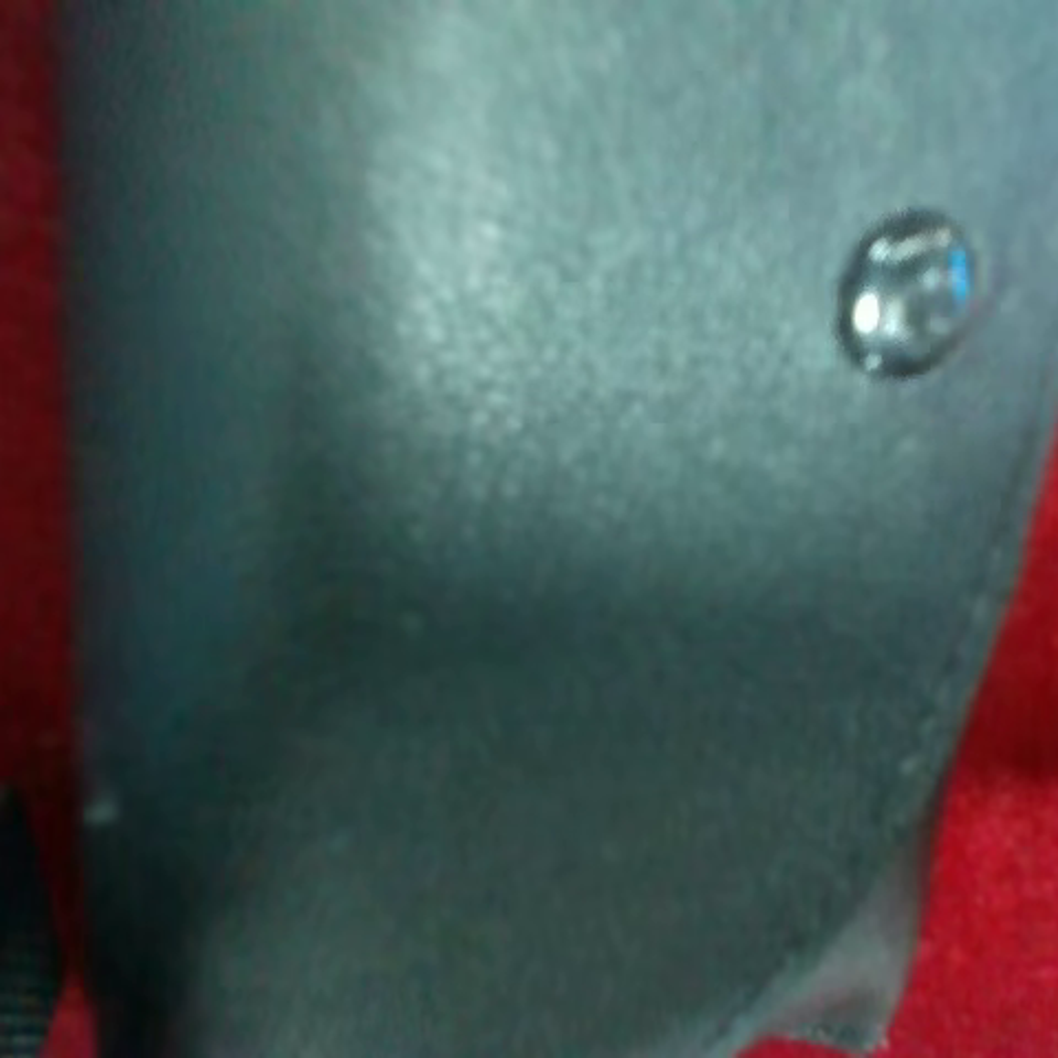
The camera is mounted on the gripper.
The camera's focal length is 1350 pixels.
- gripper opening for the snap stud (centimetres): 1.0
